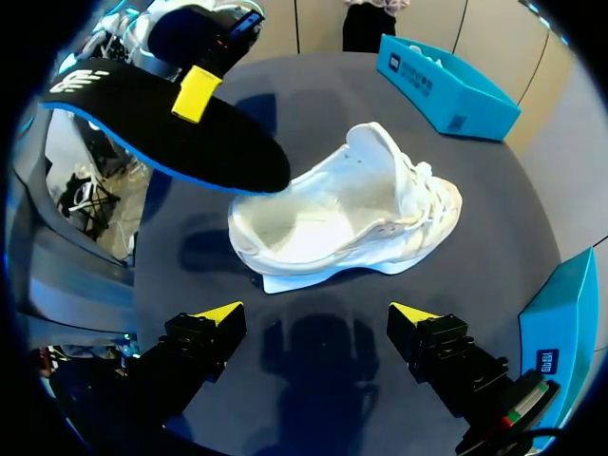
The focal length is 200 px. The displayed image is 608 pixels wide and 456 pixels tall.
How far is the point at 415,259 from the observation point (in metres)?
0.228

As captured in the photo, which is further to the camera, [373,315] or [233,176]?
[373,315]

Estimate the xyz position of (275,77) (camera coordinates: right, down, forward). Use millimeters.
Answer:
(-127, -465, 452)

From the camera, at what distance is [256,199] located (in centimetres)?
15.8

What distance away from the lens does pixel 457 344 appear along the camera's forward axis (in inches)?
2.29

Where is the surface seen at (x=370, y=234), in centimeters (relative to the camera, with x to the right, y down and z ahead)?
(3.9, 0.0, 14.3)

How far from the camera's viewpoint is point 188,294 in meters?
0.227

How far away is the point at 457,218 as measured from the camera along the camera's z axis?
0.705ft

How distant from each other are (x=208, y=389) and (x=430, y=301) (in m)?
0.320

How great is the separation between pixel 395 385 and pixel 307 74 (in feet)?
2.366

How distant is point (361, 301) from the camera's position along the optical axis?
0.225 meters

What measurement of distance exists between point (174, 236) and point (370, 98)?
0.503 metres

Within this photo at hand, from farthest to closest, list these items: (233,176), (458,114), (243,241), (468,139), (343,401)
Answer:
(468,139) > (458,114) > (343,401) > (243,241) > (233,176)

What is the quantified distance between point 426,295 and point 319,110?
0.393 meters

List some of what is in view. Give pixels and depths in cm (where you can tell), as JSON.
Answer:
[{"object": "insole", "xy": [161, 123]}, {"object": "shoe", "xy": [351, 218], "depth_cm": 21.0}]

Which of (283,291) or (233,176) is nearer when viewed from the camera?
(233,176)

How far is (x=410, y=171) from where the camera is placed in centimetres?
18.5

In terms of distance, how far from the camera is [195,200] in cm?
28.4
